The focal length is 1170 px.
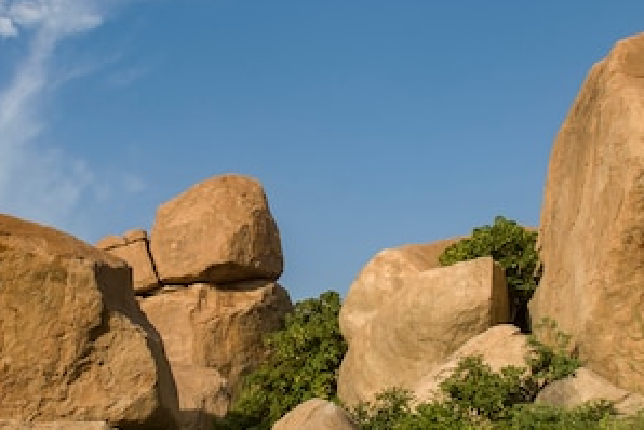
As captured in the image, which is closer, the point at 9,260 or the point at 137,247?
the point at 9,260

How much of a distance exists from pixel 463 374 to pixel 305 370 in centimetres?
471

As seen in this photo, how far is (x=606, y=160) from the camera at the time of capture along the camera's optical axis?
47.7 ft

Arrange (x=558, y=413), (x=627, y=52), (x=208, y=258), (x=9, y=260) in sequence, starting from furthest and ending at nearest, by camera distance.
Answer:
(x=208, y=258)
(x=627, y=52)
(x=558, y=413)
(x=9, y=260)

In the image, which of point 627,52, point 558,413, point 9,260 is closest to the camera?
point 9,260

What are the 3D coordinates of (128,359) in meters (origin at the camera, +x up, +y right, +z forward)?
(-1.37, -1.83, 11.10)

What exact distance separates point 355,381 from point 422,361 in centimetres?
152

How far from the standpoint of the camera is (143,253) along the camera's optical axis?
68.0 feet

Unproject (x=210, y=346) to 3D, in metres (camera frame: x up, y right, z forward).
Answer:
(-2.20, -1.86, 19.60)

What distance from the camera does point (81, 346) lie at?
429 inches

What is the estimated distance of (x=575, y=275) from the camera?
15.0 meters

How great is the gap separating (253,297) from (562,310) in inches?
256

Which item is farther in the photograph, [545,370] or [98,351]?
[545,370]

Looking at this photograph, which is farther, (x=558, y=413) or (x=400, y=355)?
(x=400, y=355)

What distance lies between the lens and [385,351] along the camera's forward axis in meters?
16.5

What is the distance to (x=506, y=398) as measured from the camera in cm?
1364

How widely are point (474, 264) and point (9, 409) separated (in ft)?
23.6

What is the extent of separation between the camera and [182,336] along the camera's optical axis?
19433 millimetres

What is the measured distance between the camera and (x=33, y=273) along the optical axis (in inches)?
425

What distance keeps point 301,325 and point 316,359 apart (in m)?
1.00

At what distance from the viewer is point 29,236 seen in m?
11.0

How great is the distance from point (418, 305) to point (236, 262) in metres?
4.77

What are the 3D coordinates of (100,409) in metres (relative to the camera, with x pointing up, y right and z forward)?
(-1.82, -2.07, 10.97)
